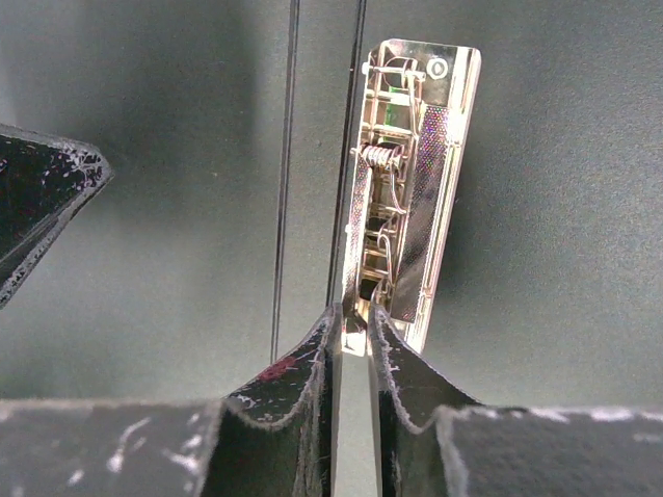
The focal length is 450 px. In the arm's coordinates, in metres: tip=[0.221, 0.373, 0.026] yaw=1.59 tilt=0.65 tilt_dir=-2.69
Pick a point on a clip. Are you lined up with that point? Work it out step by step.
Clip: at (354, 317)
Going straight down, the gripper lands at: (364, 303)
Offset right in the picture ≈ 0.000 m
Offset up in the picture ≈ -0.002 m
Picture right, in the arm's axes = (cos(yaw), sin(yaw)) = (cos(1.59), sin(1.59)) = (-0.019, 1.000)
Picture up, in the arm's axes = (-sin(yaw), cos(yaw)) = (-1.000, -0.019)
Move = offset right × picture right + offset up × picture up = 0.000 × (-0.019, 1.000) + (-0.002) × (-1.000, -0.019) = (0.002, 0.000) m
Goal = tip + move = (0.221, 0.373) + (0.002, 0.000) = (0.223, 0.373) m
Length of the move = √(0.002² + 0.000²) = 0.002 m
Lined up (within 0.02 m)? 0.002 < 0.02, so yes
